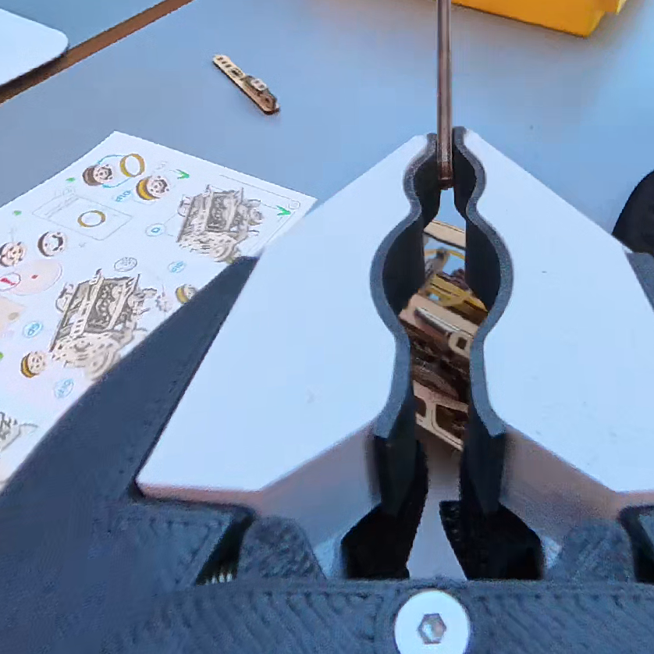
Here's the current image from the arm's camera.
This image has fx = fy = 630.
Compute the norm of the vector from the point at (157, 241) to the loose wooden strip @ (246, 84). Close to 14.0 cm.
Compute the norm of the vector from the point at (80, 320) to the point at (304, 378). Close to 24.8 cm.
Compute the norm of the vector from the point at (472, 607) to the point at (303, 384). Close to 3.3 cm.
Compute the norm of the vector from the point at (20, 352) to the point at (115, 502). Close to 25.2 cm.
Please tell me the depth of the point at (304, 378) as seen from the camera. Roughly 8.1 cm from the viewpoint.
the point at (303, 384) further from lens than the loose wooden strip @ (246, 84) Nope.
